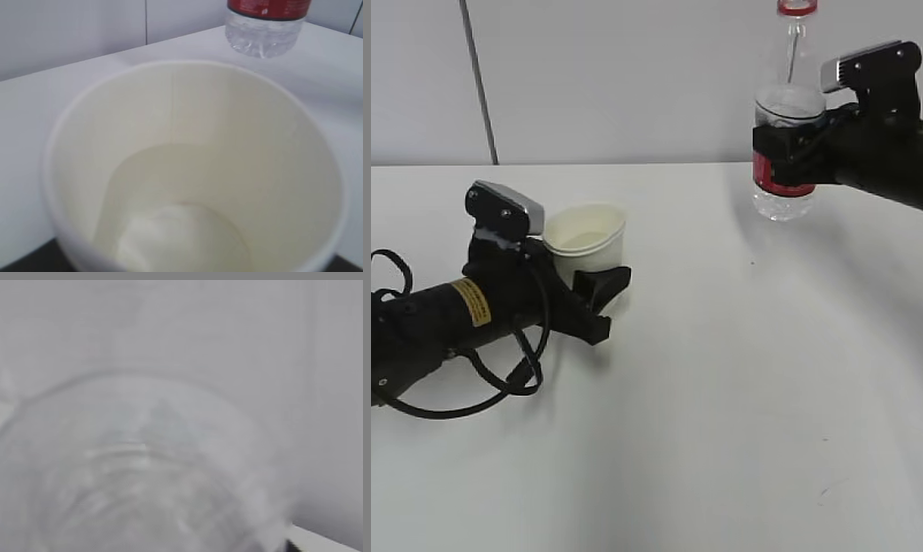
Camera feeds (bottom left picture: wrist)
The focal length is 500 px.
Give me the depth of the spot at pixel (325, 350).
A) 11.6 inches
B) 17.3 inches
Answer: A
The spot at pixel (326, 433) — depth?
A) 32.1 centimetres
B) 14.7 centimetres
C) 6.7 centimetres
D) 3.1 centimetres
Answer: A
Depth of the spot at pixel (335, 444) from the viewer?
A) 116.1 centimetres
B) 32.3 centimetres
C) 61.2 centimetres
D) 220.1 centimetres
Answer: B
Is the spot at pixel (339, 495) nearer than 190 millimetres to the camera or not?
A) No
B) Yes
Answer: A
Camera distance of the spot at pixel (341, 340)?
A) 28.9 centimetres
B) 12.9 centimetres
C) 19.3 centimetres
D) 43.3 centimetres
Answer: A
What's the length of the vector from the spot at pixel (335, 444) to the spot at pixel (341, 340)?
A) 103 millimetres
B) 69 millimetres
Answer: B
